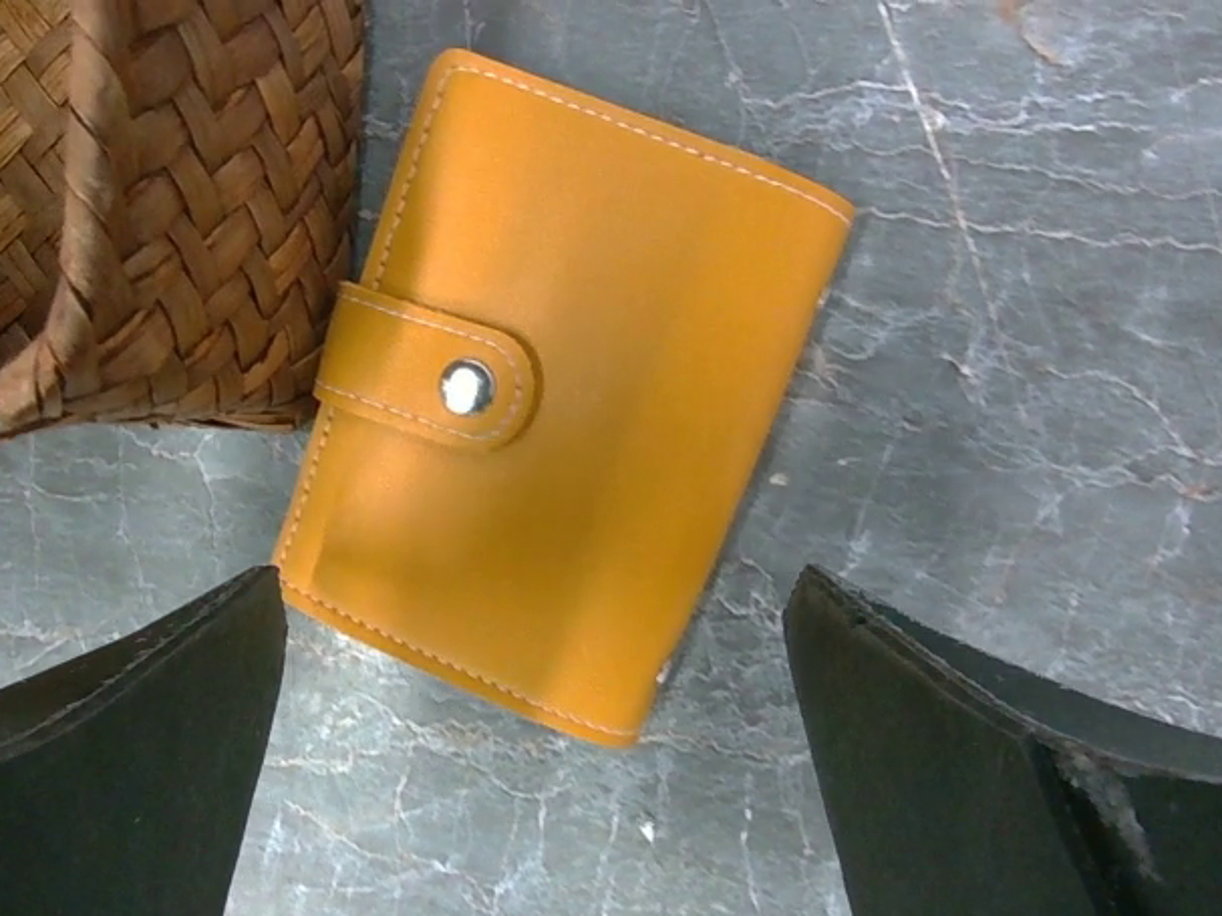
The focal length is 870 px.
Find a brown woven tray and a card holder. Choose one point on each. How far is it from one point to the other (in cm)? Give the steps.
Brown woven tray: at (23, 186), depth ≈ 18.2 cm
Card holder: at (568, 331), depth ≈ 14.8 cm
Gap in the image plane ≈ 12.0 cm
Depth gap = 18.2 − 14.8 = 3.4 cm
Straight-line distance = √(gap in the image plane² + depth gap²) = √(12.0² + 3.4²) = 12.5 cm
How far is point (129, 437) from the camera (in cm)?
18.5
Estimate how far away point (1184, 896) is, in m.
0.057
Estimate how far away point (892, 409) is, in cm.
15.9
